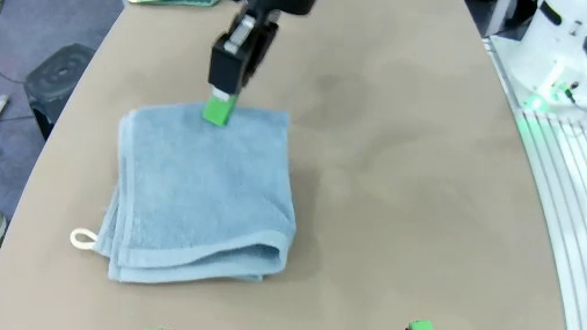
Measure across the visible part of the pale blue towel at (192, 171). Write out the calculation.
Real size ~ 16.5 cm
Edges: (190, 103), (197, 279)
Apparent size = sqrt((197 - 190)**2 + (279 - 103)**2) = 176 px
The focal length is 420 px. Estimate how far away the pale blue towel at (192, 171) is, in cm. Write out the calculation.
Depth = focal length * real size / apparent size = 420 * 16.5 / 176 = 39.4 cm
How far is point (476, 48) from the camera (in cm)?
57.0
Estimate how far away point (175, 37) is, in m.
0.563
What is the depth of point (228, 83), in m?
0.326
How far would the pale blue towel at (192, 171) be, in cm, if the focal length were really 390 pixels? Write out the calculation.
Depth = focal length * real size / apparent size = 390 * 16.5 / 176 = 36.6 cm
